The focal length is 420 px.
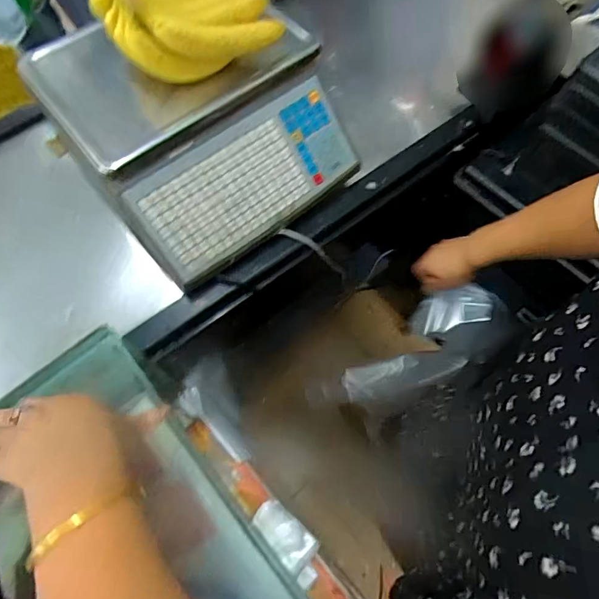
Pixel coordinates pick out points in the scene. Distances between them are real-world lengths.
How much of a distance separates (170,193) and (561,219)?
434 mm

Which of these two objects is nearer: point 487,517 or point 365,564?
point 487,517

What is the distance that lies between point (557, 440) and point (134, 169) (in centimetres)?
48.6

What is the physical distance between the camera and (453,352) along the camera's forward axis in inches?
26.85

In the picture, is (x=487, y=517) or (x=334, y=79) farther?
(x=334, y=79)

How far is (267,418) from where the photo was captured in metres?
1.286

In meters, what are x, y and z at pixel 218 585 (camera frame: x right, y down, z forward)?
(-0.091, 0.321, 0.487)

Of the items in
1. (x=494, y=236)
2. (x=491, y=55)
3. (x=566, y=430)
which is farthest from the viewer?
(x=491, y=55)

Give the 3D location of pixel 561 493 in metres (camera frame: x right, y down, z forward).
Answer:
(0.119, 0.087, 0.194)

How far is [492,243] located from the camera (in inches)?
19.47

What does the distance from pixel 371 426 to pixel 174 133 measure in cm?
60.6

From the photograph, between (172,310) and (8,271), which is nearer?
(172,310)

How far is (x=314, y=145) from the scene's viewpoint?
0.594m

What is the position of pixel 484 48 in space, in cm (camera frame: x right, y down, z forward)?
(28.7, -39.1, 64.8)

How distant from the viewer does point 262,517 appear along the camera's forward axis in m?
0.611

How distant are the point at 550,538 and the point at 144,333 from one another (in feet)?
1.644

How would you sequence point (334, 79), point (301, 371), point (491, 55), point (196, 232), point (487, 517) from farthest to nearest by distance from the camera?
point (301, 371) → point (334, 79) → point (491, 55) → point (196, 232) → point (487, 517)

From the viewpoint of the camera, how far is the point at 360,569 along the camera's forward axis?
1135mm

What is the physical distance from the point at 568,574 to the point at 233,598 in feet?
1.385

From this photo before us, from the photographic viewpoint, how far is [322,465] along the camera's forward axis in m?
1.276

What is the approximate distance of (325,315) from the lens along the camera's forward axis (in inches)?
53.11

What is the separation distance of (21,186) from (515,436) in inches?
31.00

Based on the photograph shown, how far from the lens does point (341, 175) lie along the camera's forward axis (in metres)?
0.609
